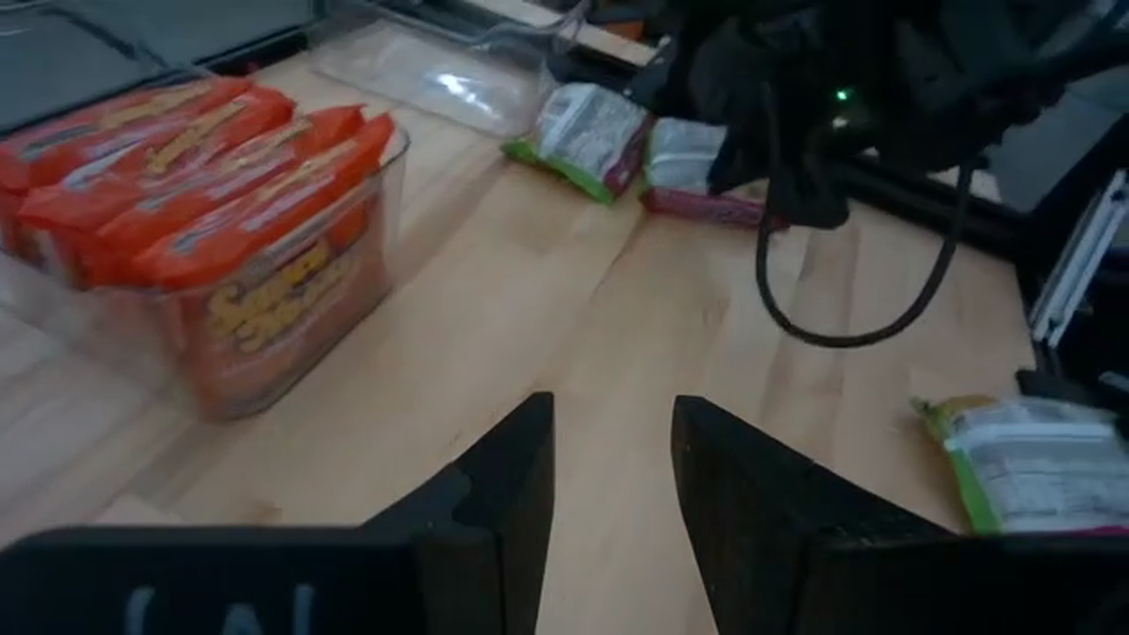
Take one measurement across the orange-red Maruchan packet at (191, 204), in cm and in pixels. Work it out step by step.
Physical span ≈ 14.2 cm
Edge pixels: (89, 275), (332, 108)
Span in the image = √((332 − 89)² + (275 − 108)²) = 295 px
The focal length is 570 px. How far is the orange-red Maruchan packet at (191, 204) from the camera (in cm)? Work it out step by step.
Distance = focal length × physical span ÷ span in the image = 570 × 14.2 ÷ 295 = 27.4 cm
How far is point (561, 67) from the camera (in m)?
0.63
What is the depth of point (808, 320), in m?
0.44
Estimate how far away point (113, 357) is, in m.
0.31
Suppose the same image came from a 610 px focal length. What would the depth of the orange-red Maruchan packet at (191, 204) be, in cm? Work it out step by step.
Distance = focal length × physical span ÷ span in the image = 610 × 14.2 ÷ 295 = 29.4 cm
